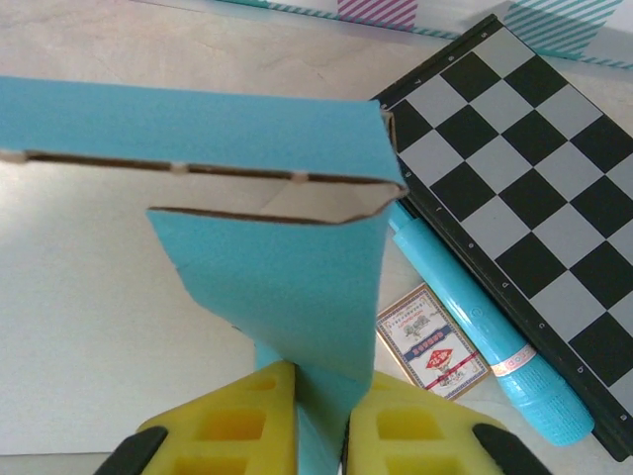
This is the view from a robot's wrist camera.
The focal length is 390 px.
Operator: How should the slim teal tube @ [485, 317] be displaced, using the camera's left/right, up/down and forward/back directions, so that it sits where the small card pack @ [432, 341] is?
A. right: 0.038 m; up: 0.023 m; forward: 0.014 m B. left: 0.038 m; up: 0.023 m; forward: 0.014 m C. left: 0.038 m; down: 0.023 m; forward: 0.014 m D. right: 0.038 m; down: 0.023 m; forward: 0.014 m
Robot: C
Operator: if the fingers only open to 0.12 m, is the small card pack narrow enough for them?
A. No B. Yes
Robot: B
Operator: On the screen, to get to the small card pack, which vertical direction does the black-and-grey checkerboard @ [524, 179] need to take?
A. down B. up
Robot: A
